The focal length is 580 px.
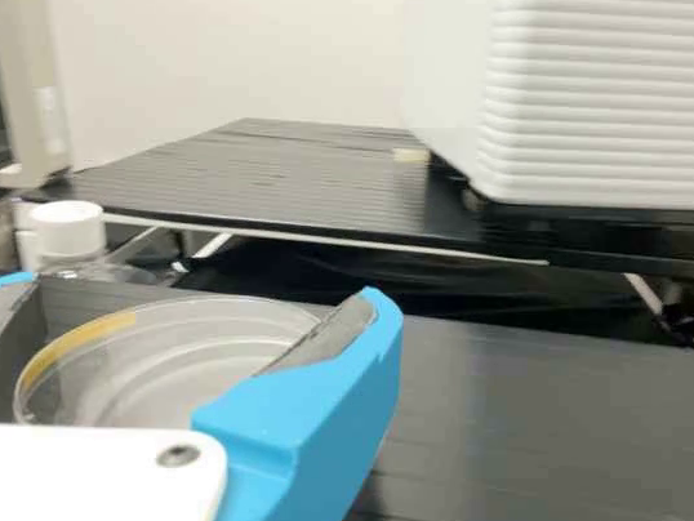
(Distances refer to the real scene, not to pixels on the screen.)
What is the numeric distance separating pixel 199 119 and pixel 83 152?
256mm

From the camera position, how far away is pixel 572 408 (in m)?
0.21

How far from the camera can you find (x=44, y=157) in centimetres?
45.4

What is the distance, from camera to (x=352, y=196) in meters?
0.52

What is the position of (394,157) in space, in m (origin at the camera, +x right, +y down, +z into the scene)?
(0.059, -0.128, 0.719)

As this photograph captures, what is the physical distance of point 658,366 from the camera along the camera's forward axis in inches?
9.66

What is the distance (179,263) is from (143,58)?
0.53 metres

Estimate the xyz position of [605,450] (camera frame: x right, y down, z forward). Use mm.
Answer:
(86, 63, 194)

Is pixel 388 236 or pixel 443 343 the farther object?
pixel 388 236

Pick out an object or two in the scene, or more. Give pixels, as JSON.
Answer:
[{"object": "yellow strip", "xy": [69, 344]}]

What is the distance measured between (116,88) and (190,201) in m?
0.76

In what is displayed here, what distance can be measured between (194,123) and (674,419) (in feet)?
3.40

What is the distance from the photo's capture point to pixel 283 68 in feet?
3.43

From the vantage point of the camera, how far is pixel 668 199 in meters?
0.32

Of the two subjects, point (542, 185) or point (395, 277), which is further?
point (395, 277)

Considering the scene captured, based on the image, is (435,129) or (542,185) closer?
(542,185)

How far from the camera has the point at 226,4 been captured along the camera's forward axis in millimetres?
1021

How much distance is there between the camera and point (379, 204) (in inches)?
19.59
